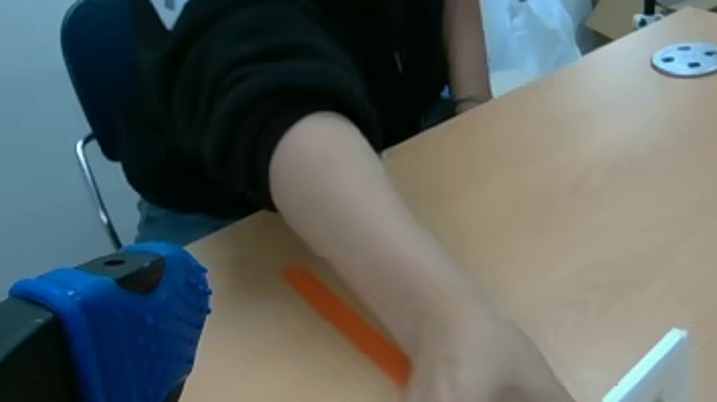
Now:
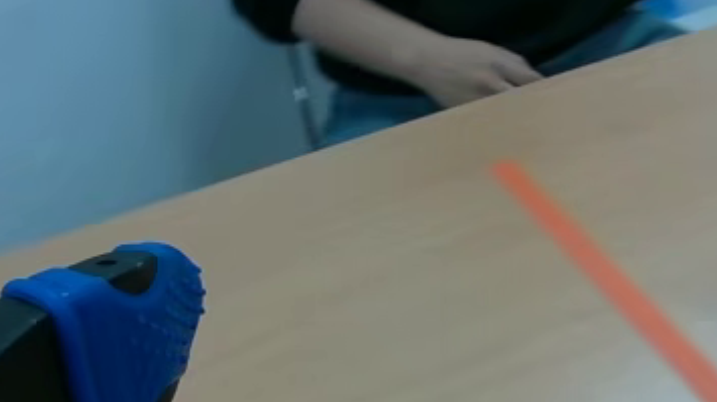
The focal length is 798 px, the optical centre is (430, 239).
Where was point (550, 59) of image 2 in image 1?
hidden
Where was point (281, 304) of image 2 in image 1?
out of view
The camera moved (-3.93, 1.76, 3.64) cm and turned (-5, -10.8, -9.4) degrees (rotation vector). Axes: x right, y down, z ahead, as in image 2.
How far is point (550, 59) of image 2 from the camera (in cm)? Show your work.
Same point in image 1: hidden, so can't triangulate
Depth ≈ 95.0 cm
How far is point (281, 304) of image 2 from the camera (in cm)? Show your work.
Same point in image 1: out of view, so can't triangulate
Depth ≈ 49.5 cm
